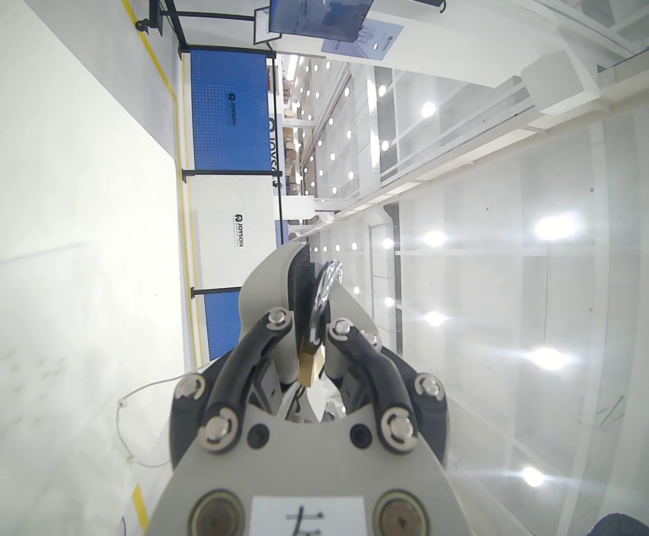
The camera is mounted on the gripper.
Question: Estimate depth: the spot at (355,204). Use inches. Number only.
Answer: 315.0

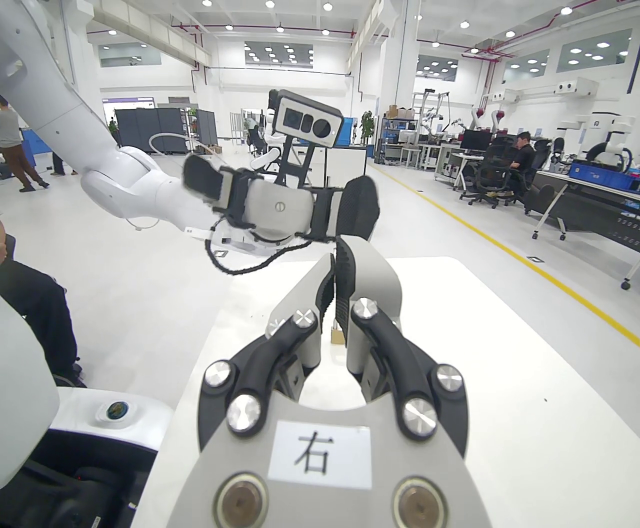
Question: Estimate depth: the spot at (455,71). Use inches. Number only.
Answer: 238.1

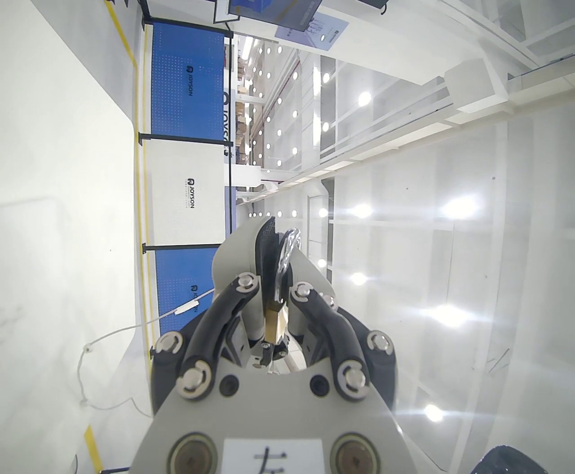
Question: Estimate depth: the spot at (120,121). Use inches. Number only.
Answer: 18.1

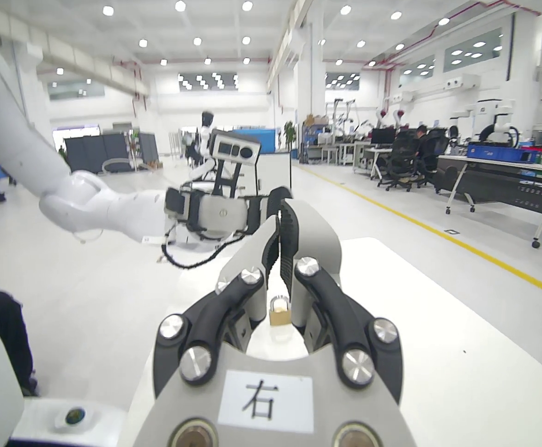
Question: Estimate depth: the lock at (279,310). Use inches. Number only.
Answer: 17.7

